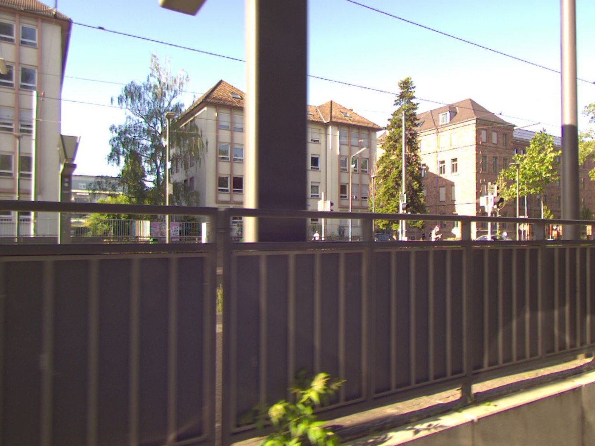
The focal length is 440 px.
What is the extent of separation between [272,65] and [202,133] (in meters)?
45.6

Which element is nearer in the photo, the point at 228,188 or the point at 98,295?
the point at 98,295

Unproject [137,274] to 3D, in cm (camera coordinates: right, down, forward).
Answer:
(-376, 116, 1028)

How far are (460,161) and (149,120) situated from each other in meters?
42.2

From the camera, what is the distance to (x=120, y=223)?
33869 mm

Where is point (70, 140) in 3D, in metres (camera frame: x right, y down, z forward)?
(-5.52, -1.93, 10.60)

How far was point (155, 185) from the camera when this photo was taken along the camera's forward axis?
130 feet

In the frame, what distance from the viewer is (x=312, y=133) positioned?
176 ft

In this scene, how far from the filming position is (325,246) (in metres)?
1.91

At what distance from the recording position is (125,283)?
33.2 ft

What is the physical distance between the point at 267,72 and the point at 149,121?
43.5 metres

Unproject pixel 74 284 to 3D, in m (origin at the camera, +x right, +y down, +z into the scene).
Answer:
(-4.90, 1.29, 9.59)

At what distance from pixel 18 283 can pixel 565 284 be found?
9.77 metres

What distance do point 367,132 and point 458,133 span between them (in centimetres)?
1504

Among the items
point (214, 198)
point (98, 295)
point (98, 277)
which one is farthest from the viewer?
point (214, 198)

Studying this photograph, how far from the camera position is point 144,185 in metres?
43.0

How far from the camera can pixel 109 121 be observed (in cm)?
4314

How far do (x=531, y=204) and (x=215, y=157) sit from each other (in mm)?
58208

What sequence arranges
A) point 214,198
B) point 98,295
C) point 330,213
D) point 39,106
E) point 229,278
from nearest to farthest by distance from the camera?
point 330,213, point 98,295, point 229,278, point 39,106, point 214,198

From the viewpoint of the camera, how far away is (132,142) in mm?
39729

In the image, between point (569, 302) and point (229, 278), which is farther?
point (229, 278)

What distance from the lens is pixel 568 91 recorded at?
320 centimetres

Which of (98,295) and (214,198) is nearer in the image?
(98,295)
